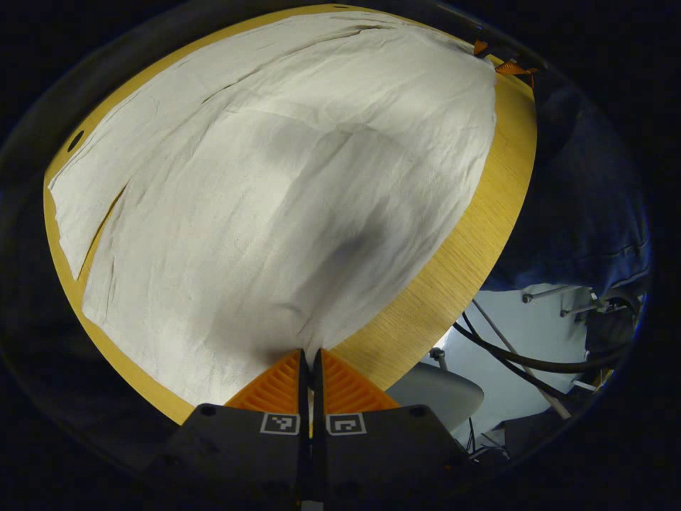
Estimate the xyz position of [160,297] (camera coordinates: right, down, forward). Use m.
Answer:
(-0.137, 0.037, 0.132)

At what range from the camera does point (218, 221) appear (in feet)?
0.431

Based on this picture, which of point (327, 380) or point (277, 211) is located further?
point (277, 211)

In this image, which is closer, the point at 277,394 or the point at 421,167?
the point at 277,394

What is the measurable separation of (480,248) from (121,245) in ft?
0.950

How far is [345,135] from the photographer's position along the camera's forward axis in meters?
0.135

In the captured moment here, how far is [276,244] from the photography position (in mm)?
134

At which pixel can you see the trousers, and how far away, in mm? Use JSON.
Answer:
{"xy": [284, 212], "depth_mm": 133}

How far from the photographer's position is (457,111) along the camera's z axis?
139 mm

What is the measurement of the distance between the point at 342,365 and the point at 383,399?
0.037 meters

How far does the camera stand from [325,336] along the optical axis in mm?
137

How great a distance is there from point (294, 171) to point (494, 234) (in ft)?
0.490

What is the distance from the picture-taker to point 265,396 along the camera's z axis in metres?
0.082

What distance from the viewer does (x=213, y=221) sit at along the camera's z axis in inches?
5.17

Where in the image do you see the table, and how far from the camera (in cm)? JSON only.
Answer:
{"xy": [455, 284], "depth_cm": 13.9}

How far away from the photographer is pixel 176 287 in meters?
0.132

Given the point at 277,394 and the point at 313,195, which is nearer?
the point at 277,394

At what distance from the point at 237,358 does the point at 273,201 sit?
0.126 metres

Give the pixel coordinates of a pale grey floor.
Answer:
(526, 333)

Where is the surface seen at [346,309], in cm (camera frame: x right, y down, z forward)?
(0.4, 3.8, 13.8)
